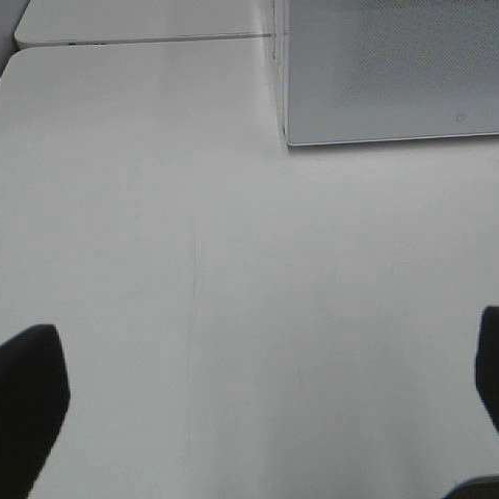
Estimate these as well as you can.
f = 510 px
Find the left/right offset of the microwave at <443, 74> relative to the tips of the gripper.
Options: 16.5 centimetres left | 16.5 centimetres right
16.5 centimetres right
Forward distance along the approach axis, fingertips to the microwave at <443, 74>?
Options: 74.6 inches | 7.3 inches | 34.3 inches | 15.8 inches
15.8 inches
